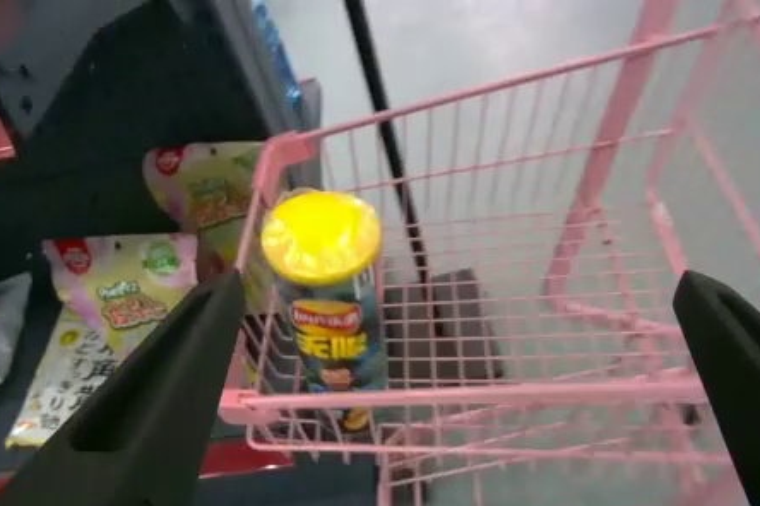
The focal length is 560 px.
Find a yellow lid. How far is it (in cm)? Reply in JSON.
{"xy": [322, 228], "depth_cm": 32.0}
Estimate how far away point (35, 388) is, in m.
0.651
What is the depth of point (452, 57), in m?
1.936
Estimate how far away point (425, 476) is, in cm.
97.9
